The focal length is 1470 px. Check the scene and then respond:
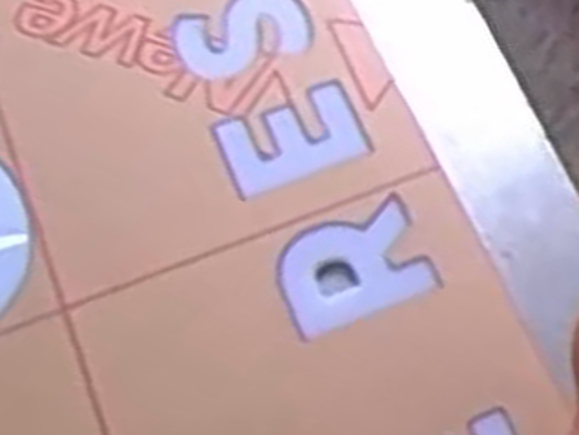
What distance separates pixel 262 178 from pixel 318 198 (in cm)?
1.4

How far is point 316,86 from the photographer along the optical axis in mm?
321

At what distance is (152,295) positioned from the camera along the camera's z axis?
30.1 centimetres

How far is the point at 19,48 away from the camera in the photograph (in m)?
0.34

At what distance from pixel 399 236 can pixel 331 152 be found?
0.03 meters

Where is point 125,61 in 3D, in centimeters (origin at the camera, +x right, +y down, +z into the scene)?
(-3.6, -3.5, 33.4)

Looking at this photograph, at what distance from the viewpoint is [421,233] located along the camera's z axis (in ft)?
0.99

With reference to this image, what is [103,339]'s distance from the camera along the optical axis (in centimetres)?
30.0

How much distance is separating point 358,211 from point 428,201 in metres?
0.01

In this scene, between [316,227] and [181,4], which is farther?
[181,4]

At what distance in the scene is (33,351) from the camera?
29.9cm

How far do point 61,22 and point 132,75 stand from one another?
23mm

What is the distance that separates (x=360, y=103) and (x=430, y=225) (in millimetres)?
35

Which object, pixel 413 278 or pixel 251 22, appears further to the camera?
pixel 251 22

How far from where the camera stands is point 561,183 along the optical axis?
12.09 inches

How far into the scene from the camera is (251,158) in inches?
12.37

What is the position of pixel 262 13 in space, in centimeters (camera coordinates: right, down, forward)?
(-0.6, -4.6, 33.5)

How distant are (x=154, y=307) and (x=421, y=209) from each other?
0.06 meters

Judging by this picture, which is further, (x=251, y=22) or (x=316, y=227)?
(x=251, y=22)

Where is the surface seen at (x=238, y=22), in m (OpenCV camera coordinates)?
(-0.011, -0.044, 0.334)

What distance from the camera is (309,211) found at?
30.6cm
